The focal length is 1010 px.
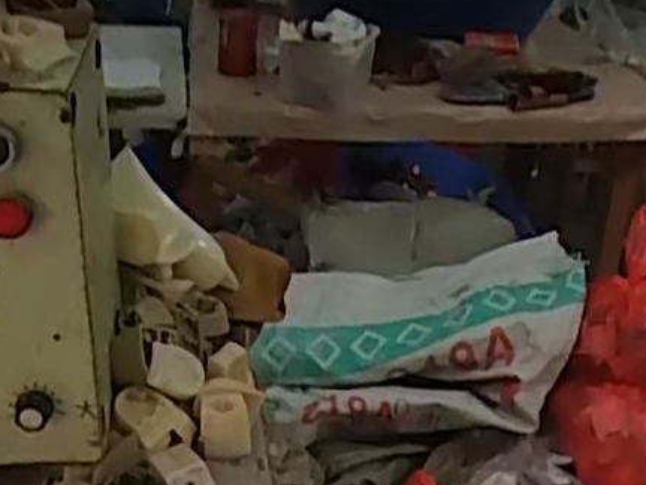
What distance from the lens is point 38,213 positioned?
641 mm

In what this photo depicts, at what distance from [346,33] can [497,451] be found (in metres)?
0.67

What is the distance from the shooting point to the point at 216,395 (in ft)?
2.63

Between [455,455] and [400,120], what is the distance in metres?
0.56

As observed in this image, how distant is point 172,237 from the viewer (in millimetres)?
845

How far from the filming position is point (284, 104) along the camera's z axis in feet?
5.12

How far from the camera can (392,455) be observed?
4.446 feet

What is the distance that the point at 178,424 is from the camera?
0.79m

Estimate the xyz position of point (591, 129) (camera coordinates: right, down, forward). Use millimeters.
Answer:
(453, -191, 1716)

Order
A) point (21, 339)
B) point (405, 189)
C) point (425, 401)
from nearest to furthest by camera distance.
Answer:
point (21, 339) → point (425, 401) → point (405, 189)

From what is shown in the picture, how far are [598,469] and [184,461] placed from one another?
2.361ft

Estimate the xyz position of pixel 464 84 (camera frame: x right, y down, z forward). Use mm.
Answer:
(245, -274, 1759)

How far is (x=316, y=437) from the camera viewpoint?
1.30 meters

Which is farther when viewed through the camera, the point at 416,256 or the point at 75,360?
the point at 416,256

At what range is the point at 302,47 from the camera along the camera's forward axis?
1490mm

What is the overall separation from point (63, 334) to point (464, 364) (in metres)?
0.73

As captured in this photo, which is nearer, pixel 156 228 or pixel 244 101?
pixel 156 228

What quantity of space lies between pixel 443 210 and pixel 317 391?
1.329 feet

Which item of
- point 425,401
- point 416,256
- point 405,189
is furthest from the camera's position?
point 405,189

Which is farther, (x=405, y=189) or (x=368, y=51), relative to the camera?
(x=405, y=189)

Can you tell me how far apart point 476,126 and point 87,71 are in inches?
37.91

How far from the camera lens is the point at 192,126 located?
1.51m

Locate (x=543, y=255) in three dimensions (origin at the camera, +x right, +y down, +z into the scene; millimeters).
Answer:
(313, 18, 1439)
